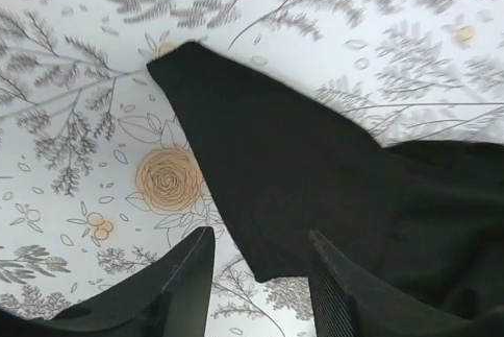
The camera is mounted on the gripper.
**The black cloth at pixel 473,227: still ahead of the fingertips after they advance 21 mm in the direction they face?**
Yep.

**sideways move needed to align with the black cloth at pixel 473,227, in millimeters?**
Right 123 mm.

